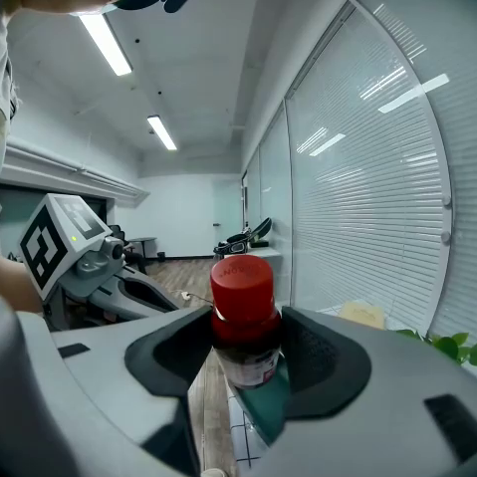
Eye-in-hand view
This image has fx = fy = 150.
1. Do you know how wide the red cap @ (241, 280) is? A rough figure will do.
~3 centimetres
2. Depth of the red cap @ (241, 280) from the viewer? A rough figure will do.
~7 centimetres
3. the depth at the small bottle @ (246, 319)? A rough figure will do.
~7 centimetres
